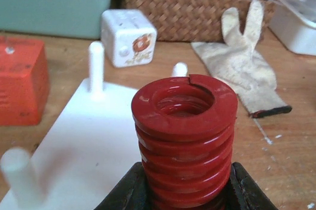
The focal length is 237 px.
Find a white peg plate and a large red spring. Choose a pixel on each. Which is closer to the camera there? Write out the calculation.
White peg plate: at (80, 144), depth: about 20.4 cm
Large red spring: at (184, 144), depth: about 6.3 cm
Depths: 6.3 < 20.4
Closer: large red spring
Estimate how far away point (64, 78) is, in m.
0.278
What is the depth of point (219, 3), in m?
0.366
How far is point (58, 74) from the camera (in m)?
0.280
